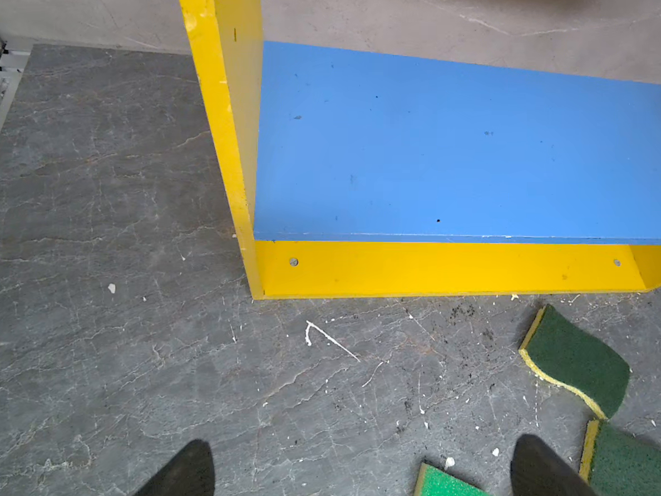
Question: To spot the green sponge at pixel [563, 353] near the beginning of an edge-to-edge sweep of the photo, should the sweep begin at the right or left edge?
A) left
B) right
Answer: B

Question: If a horizontal line sweeps up the photo from its bottom edge, which would it touch first, the green sponge at pixel [563, 353] or the dark-green sponge at pixel [634, 474]?
A) the green sponge
B) the dark-green sponge
Answer: B

Question: A graduated filter darkens the photo progressively toward its top edge. Which of the green sponge at pixel [563, 353] or the dark-green sponge at pixel [634, 474] gets darkened more?
A) the green sponge
B) the dark-green sponge
Answer: A

